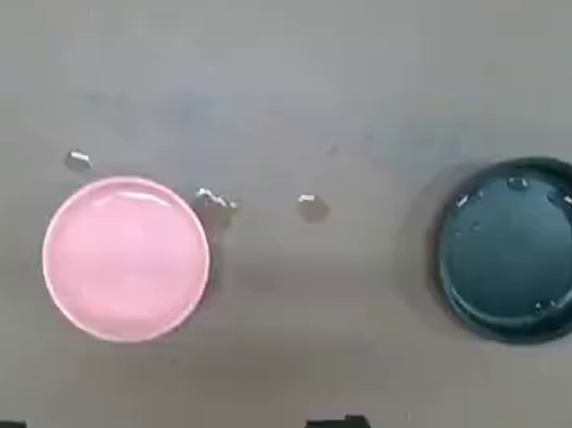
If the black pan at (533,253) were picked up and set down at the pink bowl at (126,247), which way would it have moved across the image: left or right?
left
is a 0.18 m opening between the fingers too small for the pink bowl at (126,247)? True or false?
false
